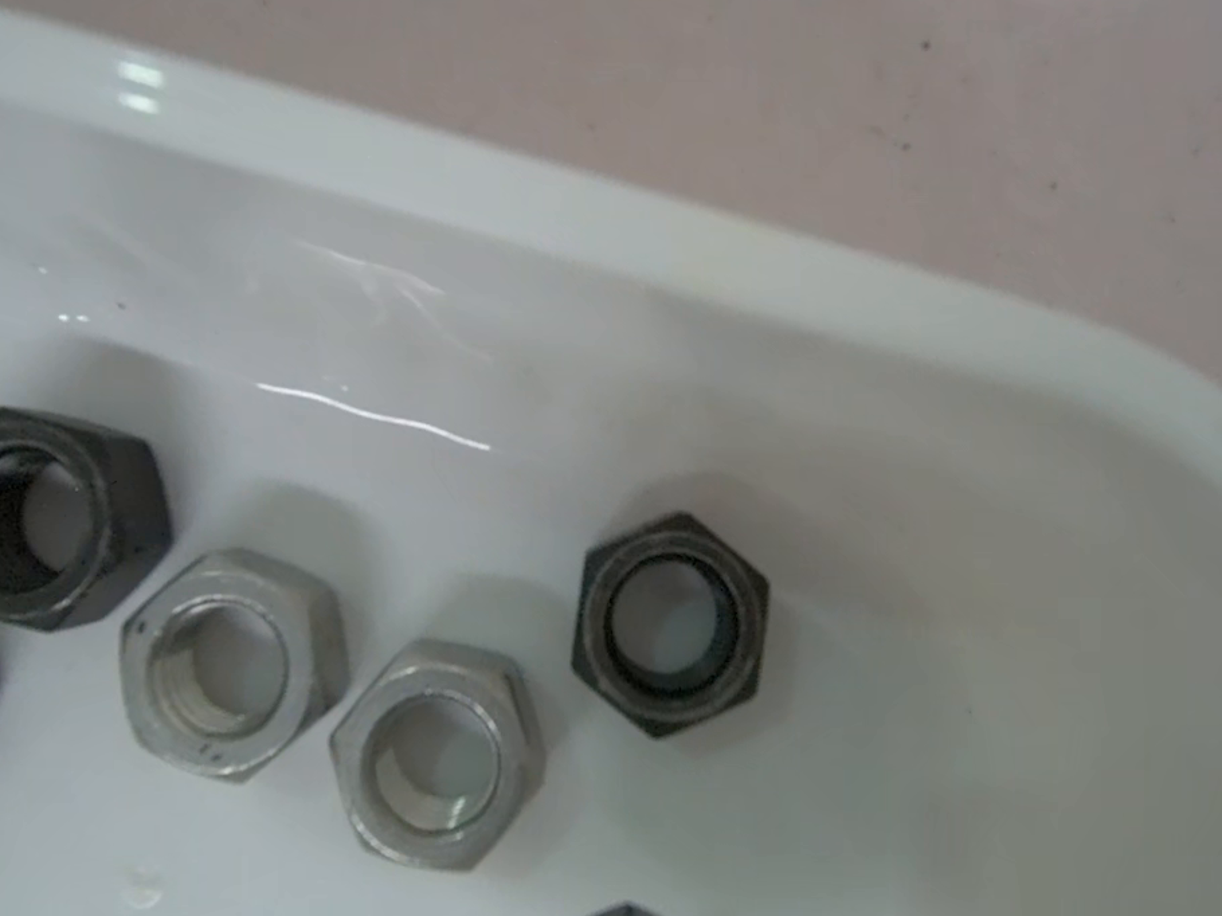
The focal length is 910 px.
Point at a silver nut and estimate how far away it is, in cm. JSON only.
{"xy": [212, 739], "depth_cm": 11.2}
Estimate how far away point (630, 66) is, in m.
0.126
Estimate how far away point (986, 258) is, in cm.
12.7
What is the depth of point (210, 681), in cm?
11.5
